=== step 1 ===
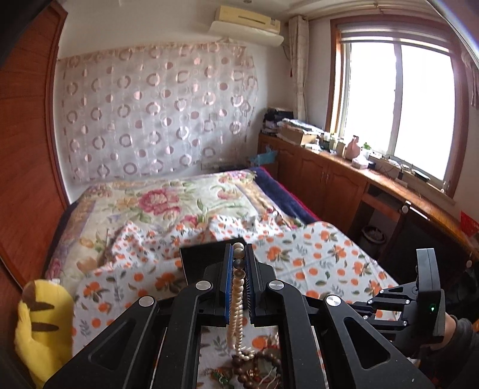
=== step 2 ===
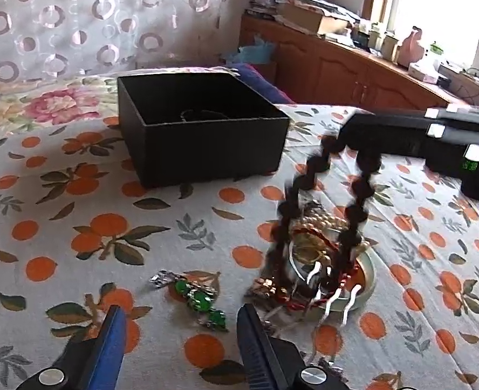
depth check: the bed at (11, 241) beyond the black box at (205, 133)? No.
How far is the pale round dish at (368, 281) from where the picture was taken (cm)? Roughly 22 centimeters.
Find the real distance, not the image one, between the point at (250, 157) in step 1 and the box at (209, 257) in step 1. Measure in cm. 190 centimeters or so.
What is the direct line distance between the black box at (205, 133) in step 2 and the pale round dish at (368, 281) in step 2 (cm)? Roughly 16 centimeters in a straight line.
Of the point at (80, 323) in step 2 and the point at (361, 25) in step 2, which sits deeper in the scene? Probably the point at (361, 25) in step 2.
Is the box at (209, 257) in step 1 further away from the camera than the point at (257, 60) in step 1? No.
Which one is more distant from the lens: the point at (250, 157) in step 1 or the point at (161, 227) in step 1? The point at (250, 157) in step 1 is further away.
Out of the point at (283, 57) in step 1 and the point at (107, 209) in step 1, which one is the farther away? It's the point at (283, 57) in step 1.
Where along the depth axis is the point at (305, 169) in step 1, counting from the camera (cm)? 166 centimeters or so.
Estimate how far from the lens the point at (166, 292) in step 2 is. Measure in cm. I'd estimate 18 centimeters.
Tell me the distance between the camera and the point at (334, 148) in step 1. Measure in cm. 162 centimeters from the camera.
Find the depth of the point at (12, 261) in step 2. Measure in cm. The camera is 17 centimeters from the point at (12, 261) in step 2.
